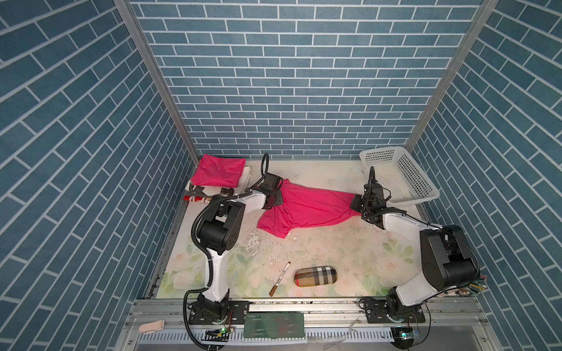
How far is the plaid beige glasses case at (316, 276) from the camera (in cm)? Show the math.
Opposite edges: (294, 278), (337, 274)
True size ~ 16.5 cm
Size in pixels = sqrt((337 - 294)**2 + (278 - 274)**2) = 43 px
Focal length ~ 220 px
Depth = focal length * true size / size in pixels = 220 * 16.5 / 43 = 84.4 cm
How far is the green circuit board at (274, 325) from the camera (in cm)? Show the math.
Opposite edges: (243, 325), (305, 325)
True size ~ 20.5 cm
Size in pixels = 305 - 243 = 62 px
Depth = focal length * true size / size in pixels = 220 * 20.5 / 62 = 72.7 cm
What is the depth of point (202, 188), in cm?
101.7
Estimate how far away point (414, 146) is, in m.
1.172
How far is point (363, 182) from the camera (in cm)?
114.8
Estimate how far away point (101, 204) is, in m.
0.639
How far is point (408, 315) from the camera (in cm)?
69.7
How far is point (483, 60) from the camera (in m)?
0.754
